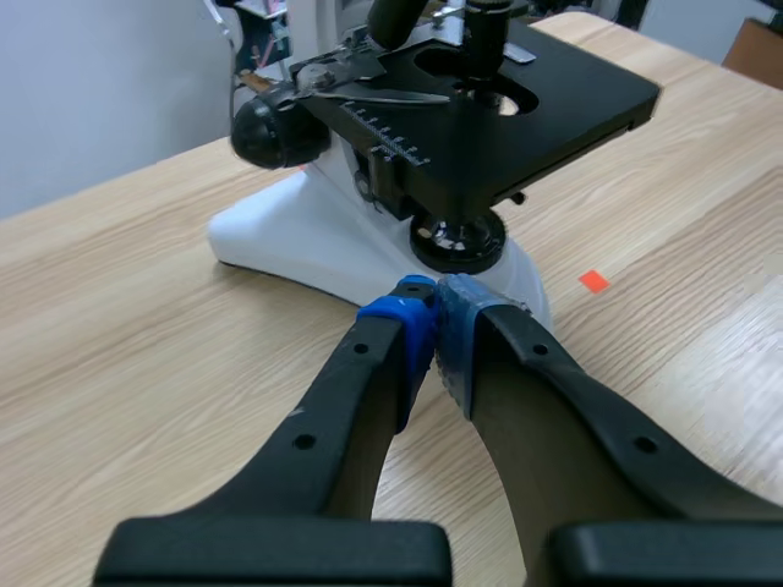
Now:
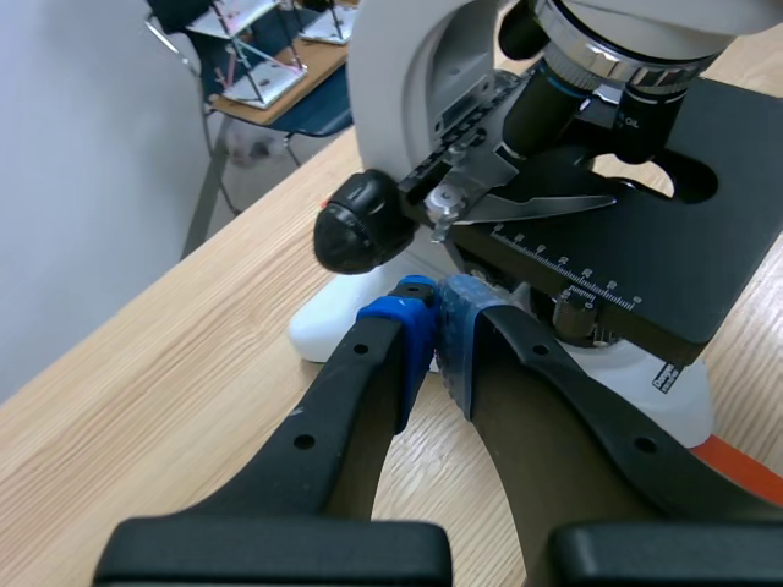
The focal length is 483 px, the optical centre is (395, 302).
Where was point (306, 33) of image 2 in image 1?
hidden
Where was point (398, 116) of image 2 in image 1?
[313, 22]
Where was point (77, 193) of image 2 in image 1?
[95, 127]
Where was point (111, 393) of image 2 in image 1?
[41, 254]
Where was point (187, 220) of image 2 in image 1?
hidden
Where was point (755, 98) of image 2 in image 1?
[598, 62]
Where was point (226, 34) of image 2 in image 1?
[268, 15]
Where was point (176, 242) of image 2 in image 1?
hidden
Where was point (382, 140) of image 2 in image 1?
[304, 48]
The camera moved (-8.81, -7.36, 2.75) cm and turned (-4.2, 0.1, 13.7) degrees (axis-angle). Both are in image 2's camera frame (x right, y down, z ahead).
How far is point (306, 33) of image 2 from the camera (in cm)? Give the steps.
In image 1: hidden, so can't triangulate
Depth ≈ 124.4 cm
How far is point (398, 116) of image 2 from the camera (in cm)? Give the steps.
In image 1: (313, 22)
Lens distortion: small
Without the rotation = (313, 22) rotated by (4.2, -0.1, -13.7) degrees = (237, 2)
Parallax in x = 237 - 398 = -161 px
Pixels from centre = 237 - 395 = -158 px
Depth = (focal length × move right - pixels from centre × move ahead) / parallax = (483 × (-8.81) - (-158) × 2.75) / (-161) = (-4255.23 - (-434.5)) / (-161) = -3820.73 / (-161) = 23.7 cm
